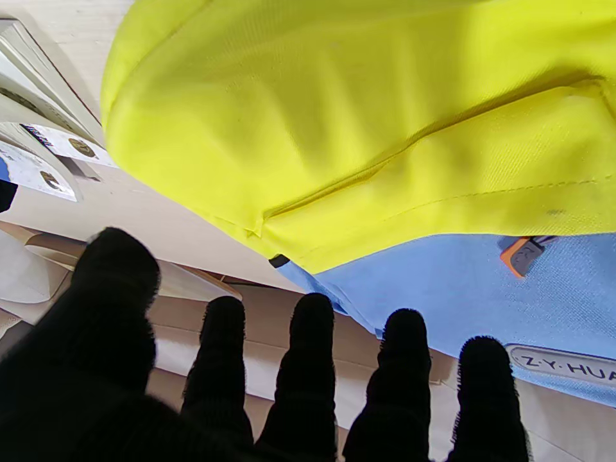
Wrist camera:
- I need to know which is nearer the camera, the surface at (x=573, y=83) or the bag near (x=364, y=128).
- The surface at (x=573, y=83).
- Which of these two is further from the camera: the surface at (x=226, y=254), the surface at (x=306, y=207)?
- The surface at (x=226, y=254).
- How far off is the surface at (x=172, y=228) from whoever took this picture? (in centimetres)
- About 50.9 cm.
